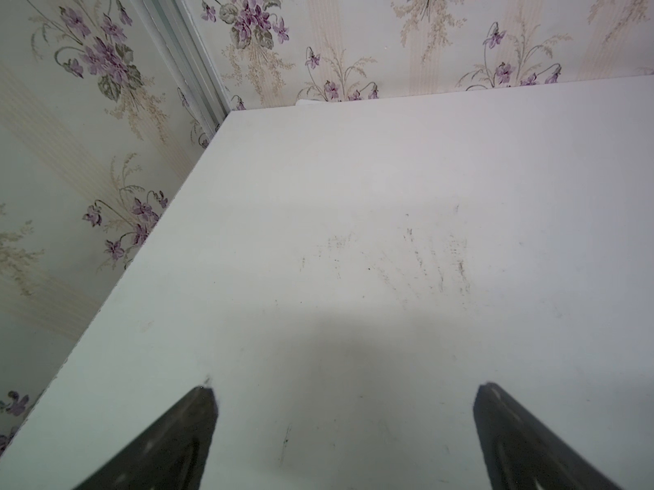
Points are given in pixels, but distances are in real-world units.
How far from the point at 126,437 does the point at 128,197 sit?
0.811 feet

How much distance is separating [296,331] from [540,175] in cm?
25.0

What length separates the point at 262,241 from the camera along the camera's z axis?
0.265 m

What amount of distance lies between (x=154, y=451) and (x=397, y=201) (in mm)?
230

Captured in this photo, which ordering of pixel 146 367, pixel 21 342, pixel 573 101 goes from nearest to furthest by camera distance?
1. pixel 146 367
2. pixel 21 342
3. pixel 573 101

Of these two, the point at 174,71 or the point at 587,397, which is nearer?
the point at 587,397

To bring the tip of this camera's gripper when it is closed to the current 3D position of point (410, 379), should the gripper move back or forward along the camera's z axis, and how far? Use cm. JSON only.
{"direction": "forward", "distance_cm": 6.8}

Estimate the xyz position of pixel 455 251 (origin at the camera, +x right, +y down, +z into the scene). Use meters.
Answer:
(0.101, 0.005, 0.208)

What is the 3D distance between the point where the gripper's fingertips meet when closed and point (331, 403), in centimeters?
8.1

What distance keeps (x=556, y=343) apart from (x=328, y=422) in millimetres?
143

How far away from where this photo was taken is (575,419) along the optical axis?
0.440ft

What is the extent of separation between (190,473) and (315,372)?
10.1 centimetres

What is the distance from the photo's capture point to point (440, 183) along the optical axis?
25.6 centimetres

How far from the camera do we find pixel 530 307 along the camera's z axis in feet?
0.560

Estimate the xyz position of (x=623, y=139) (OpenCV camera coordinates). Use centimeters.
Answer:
(28.6, -9.5, 24.2)

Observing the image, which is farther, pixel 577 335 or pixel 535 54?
pixel 535 54

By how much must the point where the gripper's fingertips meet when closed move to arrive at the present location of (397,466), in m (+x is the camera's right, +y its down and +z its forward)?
(0.030, 0.058, 0.045)

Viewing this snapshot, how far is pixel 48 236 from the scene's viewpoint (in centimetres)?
26.8

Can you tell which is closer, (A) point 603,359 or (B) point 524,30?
(A) point 603,359

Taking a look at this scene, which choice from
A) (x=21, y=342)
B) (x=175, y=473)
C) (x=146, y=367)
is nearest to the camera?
(x=175, y=473)

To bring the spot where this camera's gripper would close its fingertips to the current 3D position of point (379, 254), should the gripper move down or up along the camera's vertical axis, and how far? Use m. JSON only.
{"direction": "up", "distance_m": 0.042}

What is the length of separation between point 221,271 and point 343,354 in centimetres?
13.4

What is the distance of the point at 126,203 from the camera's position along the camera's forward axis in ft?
1.094

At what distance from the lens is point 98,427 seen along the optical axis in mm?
194

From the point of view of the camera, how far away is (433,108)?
334 millimetres

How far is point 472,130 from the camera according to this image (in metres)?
0.293

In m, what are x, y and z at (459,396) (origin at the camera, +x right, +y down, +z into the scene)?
(0.076, 0.081, 0.152)
